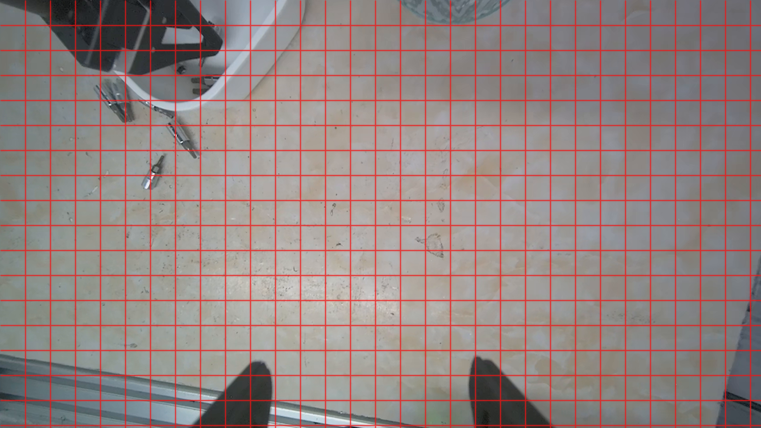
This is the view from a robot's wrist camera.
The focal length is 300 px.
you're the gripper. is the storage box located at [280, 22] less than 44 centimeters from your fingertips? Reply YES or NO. YES
